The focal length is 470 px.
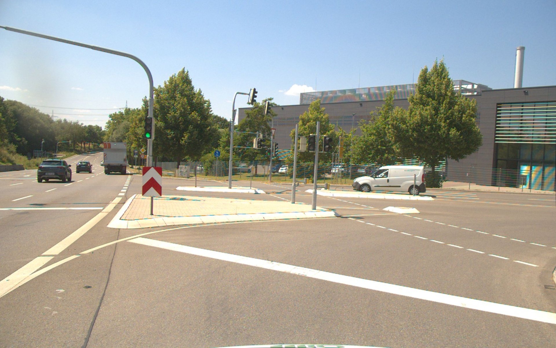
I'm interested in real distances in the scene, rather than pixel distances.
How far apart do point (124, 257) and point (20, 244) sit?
2.42 meters

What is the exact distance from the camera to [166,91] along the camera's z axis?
169ft

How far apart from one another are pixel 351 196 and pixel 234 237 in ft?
58.1

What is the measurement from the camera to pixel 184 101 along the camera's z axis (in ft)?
162

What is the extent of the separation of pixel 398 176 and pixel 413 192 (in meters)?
1.38

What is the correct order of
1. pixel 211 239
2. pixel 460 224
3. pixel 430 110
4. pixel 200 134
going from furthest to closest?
pixel 200 134 > pixel 430 110 > pixel 460 224 > pixel 211 239

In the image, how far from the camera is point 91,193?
877 inches

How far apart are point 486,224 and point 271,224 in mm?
8519

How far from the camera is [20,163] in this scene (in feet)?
246

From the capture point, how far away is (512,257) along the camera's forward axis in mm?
9785

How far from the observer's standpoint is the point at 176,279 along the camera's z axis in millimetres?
6313

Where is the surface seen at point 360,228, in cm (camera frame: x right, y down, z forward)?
(228, 160, 1373)

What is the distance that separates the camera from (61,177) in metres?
31.9

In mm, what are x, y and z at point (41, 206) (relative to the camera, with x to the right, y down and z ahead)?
(-8051, 1141, 15643)

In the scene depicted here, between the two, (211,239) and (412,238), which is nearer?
(211,239)

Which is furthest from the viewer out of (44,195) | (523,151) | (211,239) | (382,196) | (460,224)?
(523,151)

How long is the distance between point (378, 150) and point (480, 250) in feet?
132

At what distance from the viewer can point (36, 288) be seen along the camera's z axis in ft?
18.6

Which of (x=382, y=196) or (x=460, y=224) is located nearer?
(x=460, y=224)

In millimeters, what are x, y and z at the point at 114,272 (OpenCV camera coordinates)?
(-2366, 1360, 6588)

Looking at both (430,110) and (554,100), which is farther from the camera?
(554,100)

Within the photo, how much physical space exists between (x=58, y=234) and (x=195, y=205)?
625 centimetres

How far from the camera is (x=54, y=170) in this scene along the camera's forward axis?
31369mm
